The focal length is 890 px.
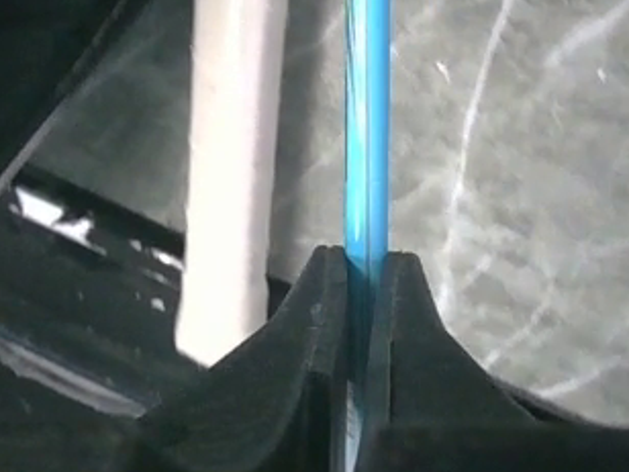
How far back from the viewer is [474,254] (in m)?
0.28

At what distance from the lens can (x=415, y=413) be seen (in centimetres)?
8.0

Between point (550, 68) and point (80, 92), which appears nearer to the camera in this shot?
point (550, 68)

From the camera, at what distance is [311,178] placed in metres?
0.29

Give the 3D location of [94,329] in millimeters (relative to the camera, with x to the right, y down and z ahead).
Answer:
(-79, 33, 337)

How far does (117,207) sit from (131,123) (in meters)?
0.03

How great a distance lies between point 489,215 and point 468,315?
0.119 ft

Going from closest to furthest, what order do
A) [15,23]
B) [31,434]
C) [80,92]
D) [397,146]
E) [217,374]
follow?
1. [31,434]
2. [217,374]
3. [15,23]
4. [397,146]
5. [80,92]

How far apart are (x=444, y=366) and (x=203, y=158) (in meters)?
0.18

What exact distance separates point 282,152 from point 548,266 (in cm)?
9.2

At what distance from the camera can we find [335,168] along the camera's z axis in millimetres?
283

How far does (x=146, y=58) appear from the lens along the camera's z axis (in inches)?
11.34

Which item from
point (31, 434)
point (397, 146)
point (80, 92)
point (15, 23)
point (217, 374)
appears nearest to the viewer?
point (31, 434)

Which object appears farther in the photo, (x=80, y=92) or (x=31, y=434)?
(x=80, y=92)

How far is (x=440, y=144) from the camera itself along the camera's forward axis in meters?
0.27

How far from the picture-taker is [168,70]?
0.29 metres

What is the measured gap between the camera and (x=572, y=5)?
0.785 ft

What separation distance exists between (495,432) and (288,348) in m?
0.07

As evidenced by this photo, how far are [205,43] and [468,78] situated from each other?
7.7 cm

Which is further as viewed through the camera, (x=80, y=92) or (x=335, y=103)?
(x=80, y=92)

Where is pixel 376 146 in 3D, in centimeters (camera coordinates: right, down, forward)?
(1.0, -1.4, 13.6)

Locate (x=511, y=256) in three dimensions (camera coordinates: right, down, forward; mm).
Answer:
(62, 6, 276)

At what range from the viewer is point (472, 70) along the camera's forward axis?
0.26 metres
